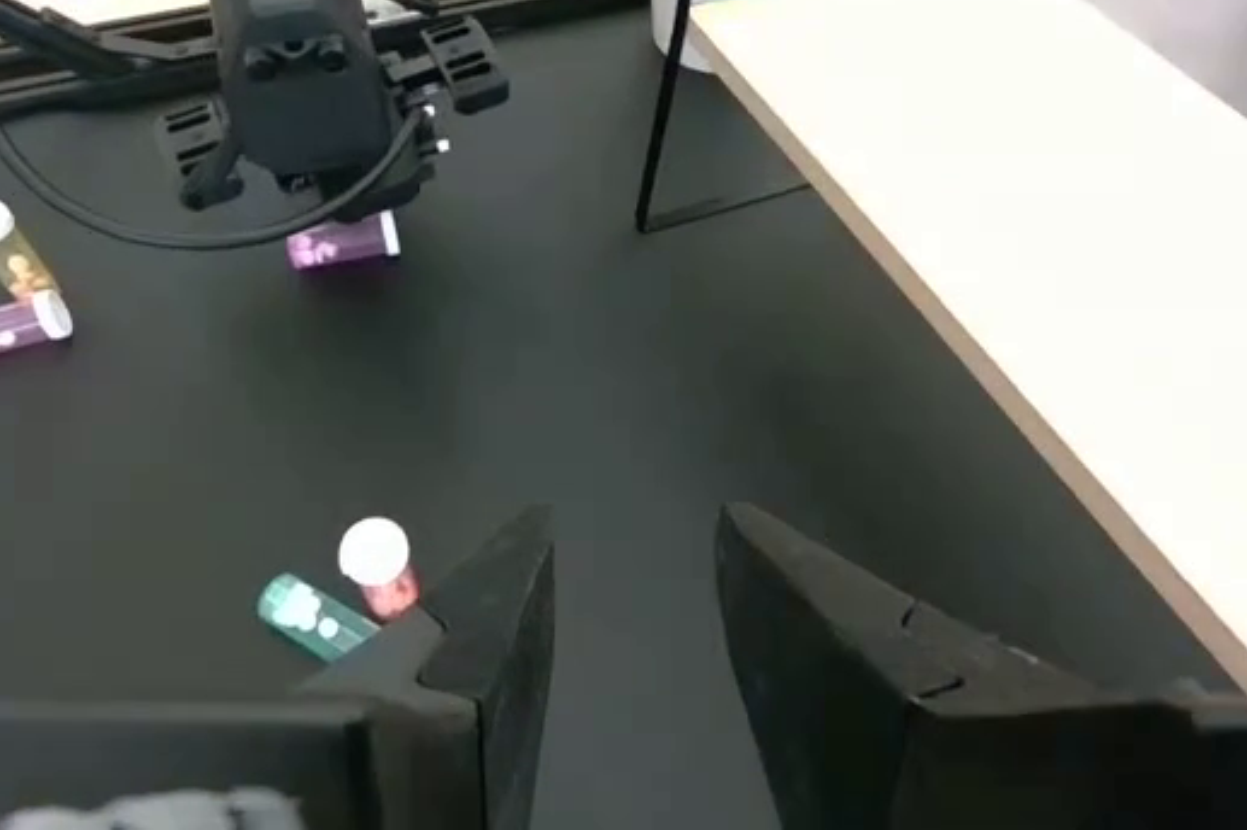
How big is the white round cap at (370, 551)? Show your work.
Physical size: about 2.8 cm
Opposite edges: (338, 551), (408, 551)
Size in pixels = 408 - 338 = 70 px
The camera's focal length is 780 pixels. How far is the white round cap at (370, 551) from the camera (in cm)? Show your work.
Distance = focal length * physical size / size in pixels = 780 * 2.8 / 70 = 31.2 cm
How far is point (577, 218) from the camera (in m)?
0.50
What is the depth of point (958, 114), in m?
0.34
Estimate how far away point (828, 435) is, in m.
0.42
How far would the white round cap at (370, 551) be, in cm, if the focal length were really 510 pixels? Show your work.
Distance = focal length * physical size / size in pixels = 510 * 2.8 / 70 = 20.4 cm
